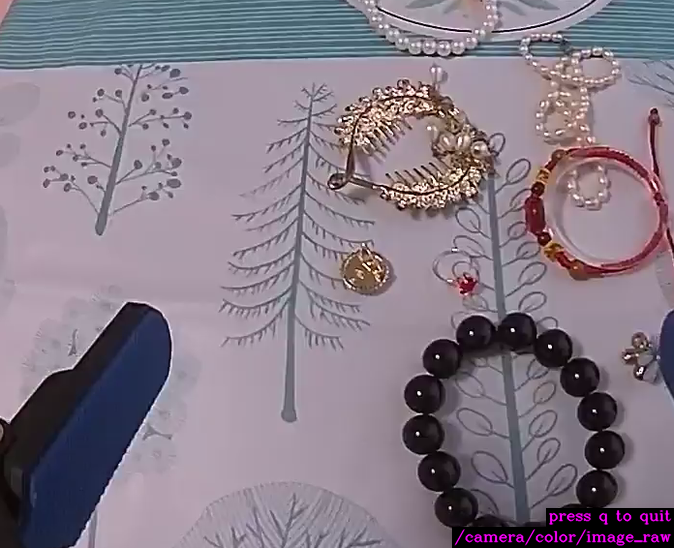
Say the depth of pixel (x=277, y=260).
25.8 cm
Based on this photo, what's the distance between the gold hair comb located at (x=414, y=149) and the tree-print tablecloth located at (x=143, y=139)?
14.0 cm
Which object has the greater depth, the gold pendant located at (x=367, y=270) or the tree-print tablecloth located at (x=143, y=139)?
the tree-print tablecloth
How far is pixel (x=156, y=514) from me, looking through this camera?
22.3 cm
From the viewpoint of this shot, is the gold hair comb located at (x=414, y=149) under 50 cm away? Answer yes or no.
yes
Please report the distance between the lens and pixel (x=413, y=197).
25.6 cm
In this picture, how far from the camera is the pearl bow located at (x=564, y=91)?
27.1 cm
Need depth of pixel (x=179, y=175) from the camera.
28.1 cm
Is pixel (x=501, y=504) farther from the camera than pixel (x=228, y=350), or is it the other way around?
pixel (x=228, y=350)
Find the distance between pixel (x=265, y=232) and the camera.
26.4 cm
